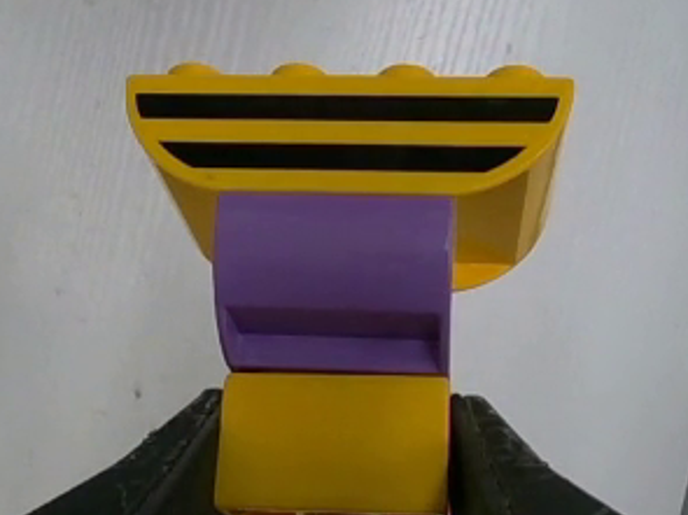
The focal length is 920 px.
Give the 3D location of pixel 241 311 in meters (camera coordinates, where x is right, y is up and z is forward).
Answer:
(-0.014, -0.007, 0.123)

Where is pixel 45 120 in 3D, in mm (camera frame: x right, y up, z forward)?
(-84, 39, 263)

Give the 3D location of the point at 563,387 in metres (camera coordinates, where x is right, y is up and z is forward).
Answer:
(0.079, -0.047, 0.326)

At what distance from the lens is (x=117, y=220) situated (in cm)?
27.0

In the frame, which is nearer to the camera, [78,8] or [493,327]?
[78,8]

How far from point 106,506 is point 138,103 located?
0.060m

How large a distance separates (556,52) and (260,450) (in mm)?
238

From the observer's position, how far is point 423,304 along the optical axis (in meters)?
0.120

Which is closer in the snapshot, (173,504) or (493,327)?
(173,504)

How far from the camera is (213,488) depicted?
4.72 inches

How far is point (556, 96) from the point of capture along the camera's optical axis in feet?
0.413

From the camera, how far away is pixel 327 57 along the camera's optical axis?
0.292 metres

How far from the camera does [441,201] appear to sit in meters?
0.120

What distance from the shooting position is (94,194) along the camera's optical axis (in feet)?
0.877

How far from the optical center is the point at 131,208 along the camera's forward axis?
271 millimetres

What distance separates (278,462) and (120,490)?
0.026 m

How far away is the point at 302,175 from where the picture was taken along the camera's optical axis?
0.404 ft

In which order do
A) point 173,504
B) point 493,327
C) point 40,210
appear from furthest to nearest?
1. point 493,327
2. point 40,210
3. point 173,504

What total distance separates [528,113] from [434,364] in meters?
0.037

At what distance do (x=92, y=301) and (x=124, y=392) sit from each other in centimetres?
2.9

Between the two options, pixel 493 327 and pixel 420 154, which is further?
pixel 493 327

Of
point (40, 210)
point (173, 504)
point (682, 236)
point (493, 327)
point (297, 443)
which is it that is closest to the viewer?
point (173, 504)

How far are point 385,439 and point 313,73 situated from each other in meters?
0.053
